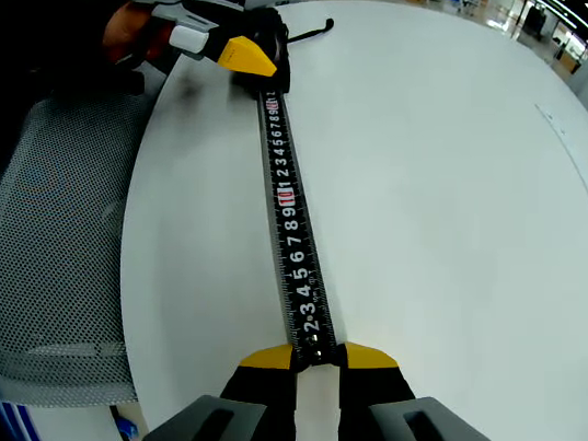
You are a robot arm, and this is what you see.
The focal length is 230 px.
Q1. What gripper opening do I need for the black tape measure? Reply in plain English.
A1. Around 2.2 centimeters across.

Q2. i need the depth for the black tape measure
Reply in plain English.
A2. Looks like 11.3 centimeters.

